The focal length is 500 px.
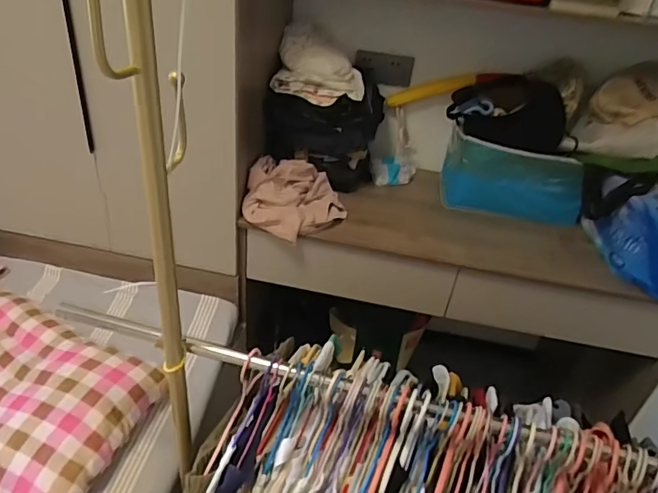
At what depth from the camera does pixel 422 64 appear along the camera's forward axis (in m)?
1.406

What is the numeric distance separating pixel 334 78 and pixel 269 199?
0.357 m

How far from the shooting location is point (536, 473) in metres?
0.762

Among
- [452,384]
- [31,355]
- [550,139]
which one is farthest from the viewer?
[550,139]

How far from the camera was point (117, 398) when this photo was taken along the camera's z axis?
3.384 ft

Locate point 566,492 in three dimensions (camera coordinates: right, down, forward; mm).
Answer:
(357, 369, 763)

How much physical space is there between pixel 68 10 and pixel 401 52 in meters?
0.846

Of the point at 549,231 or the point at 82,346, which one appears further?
the point at 549,231

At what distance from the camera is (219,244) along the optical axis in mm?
1279

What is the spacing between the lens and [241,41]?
3.366ft

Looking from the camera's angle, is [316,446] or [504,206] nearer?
[316,446]

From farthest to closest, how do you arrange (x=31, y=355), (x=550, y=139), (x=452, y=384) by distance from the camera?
(x=550, y=139)
(x=31, y=355)
(x=452, y=384)

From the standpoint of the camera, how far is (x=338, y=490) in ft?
2.510

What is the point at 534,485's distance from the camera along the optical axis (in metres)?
0.758

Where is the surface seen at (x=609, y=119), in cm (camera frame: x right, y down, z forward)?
(72.6, -33.1, 128.5)

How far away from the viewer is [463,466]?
2.508 ft

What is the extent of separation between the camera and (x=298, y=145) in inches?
53.91

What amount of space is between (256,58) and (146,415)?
83.6cm

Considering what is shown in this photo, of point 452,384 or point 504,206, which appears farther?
point 504,206

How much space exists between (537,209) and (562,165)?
0.443 ft

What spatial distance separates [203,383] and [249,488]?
1.508 feet

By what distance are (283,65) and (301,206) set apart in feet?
1.303

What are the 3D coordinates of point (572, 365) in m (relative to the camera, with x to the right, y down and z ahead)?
(0.823, 0.398, 1.701)
